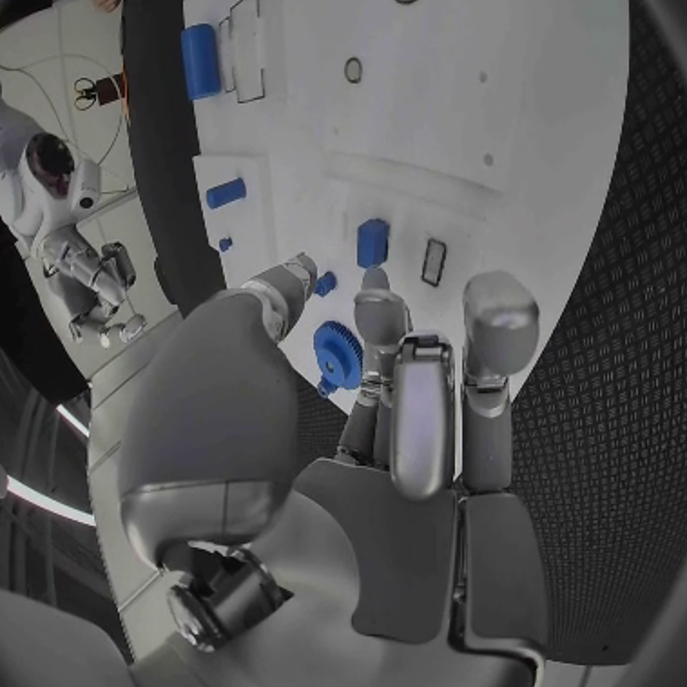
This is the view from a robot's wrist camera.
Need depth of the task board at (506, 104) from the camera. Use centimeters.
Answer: 7.1 cm.
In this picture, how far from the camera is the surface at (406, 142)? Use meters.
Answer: 0.107 m.
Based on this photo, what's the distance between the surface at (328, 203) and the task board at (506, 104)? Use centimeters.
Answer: 11.9 cm.
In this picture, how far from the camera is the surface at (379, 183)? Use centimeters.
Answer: 13.3 cm.
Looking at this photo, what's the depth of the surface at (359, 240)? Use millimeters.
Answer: 134 mm.
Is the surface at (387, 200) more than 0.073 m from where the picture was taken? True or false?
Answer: True.
